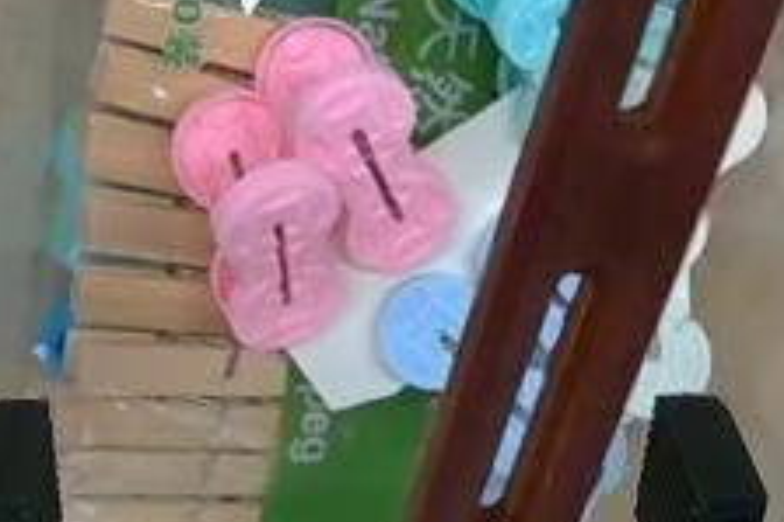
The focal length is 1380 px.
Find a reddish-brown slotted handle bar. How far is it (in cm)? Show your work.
Pixel: (652, 120)
Edge pixels: (560, 54), (733, 120)
Size in the image = sqrt((733 - 560)^2 + (120 - 54)^2) = 185 px
Real size: about 1.8 cm
Distance from the camera = focal length * real size / size in the image = 1380 * 1.8 / 185 = 13.4 cm
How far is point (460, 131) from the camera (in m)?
0.277
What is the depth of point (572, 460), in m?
0.151
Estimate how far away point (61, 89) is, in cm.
29.0
